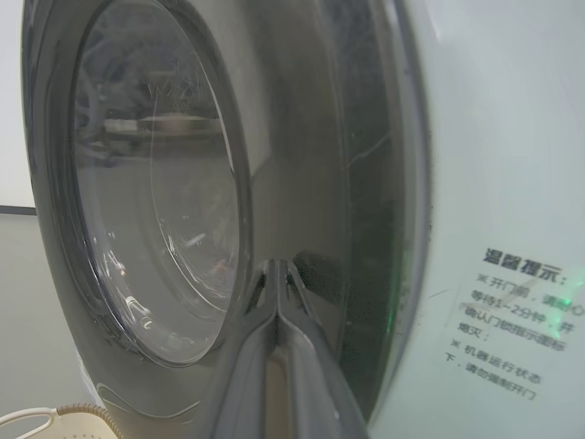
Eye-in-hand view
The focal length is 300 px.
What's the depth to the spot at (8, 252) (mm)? It's roughly 867 mm from the lens.
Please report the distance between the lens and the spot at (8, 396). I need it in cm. Looks like 45.4 cm.
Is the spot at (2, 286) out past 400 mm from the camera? yes
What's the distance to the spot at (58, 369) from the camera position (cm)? Maybe 52.2 cm.
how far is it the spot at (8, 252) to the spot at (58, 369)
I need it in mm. My estimate is 610 mm.
